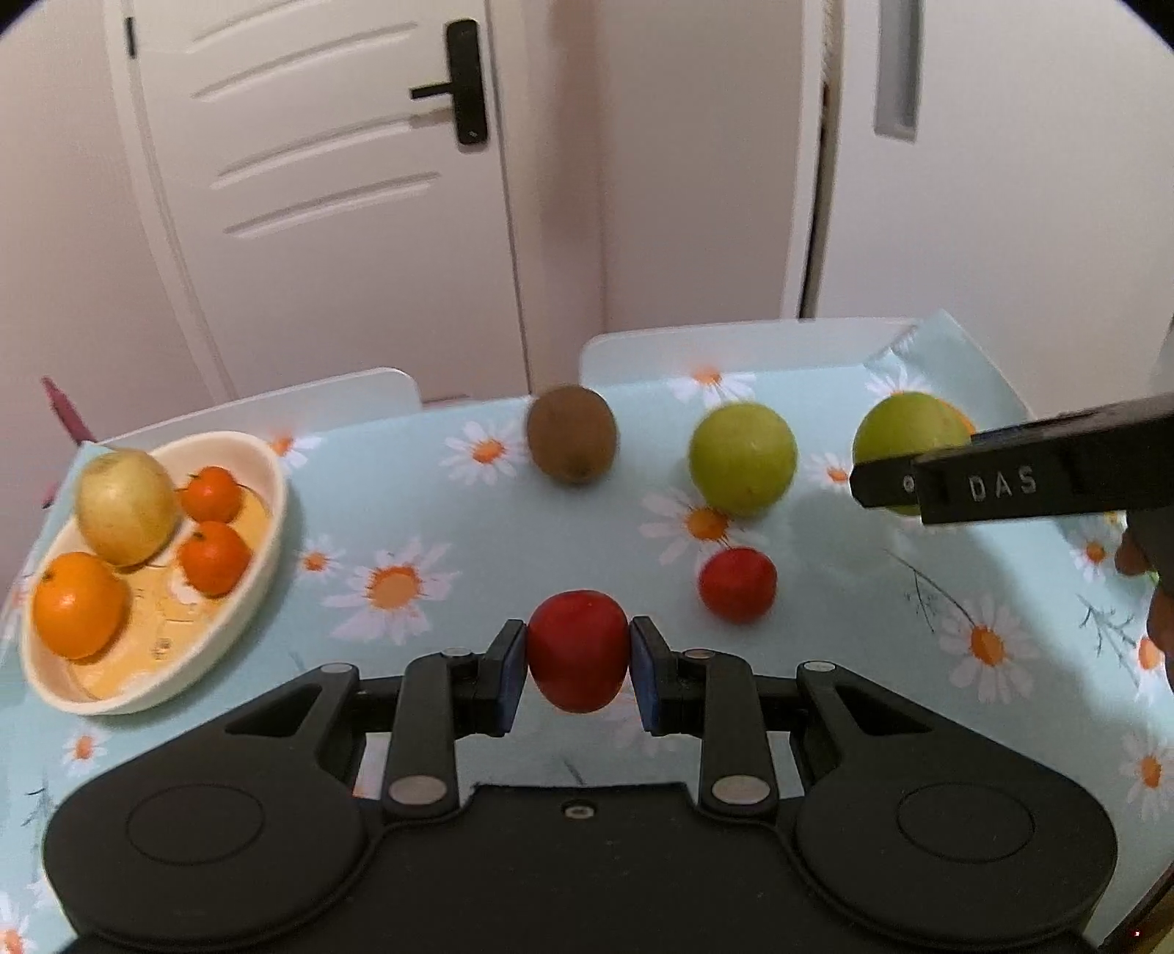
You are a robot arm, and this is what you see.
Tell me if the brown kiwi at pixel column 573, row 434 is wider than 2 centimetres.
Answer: yes
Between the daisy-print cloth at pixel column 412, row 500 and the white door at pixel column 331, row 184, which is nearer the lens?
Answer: the daisy-print cloth
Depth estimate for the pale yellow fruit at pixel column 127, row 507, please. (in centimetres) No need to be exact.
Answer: 23 centimetres
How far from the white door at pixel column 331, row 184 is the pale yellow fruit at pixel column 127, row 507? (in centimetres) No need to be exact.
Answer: 98 centimetres
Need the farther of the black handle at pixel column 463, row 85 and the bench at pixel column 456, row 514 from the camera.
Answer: the black handle
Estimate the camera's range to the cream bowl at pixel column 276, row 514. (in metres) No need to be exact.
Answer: 0.24 metres
